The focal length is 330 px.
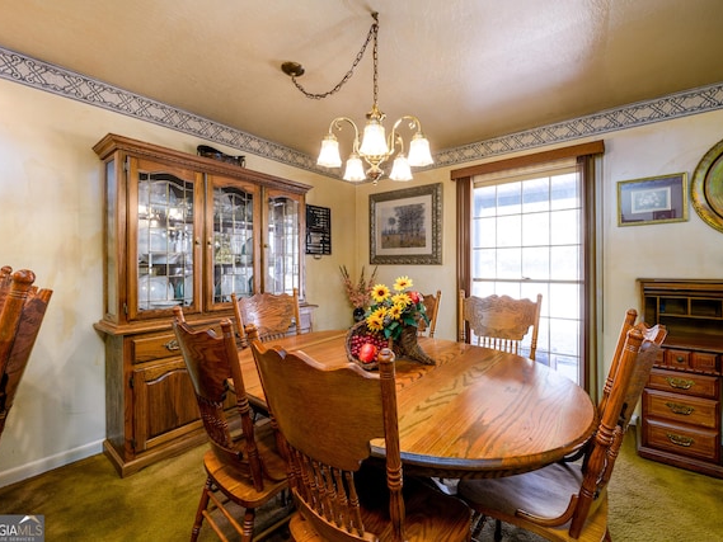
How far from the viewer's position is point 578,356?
8.91 ft

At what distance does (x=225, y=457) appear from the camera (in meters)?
1.24

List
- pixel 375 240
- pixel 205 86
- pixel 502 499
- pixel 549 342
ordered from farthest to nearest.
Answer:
pixel 375 240 > pixel 549 342 > pixel 205 86 > pixel 502 499

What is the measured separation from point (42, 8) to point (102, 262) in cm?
140

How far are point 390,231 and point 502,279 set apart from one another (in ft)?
4.44

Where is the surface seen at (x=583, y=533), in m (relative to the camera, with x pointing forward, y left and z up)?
(0.97, -0.66, -0.78)

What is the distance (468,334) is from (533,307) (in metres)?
1.22

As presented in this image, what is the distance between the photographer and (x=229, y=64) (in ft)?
6.74

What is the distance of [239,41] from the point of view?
1.84 metres

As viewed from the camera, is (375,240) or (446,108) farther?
(375,240)

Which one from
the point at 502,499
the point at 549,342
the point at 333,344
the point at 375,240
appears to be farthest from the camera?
the point at 375,240

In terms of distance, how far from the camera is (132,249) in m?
2.12

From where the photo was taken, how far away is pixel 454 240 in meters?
3.37

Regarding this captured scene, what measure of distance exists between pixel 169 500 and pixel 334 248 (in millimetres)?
2701

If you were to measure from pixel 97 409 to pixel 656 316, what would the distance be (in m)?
3.93

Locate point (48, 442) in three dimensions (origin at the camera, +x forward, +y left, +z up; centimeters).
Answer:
(211, 193, -106)

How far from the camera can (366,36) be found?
1.79m

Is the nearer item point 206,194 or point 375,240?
point 206,194

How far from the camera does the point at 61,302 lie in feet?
7.07

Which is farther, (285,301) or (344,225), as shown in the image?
(344,225)

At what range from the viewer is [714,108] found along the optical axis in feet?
7.26

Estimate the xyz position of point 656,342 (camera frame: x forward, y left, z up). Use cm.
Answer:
(100, -91, -22)

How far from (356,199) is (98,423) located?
3205 mm
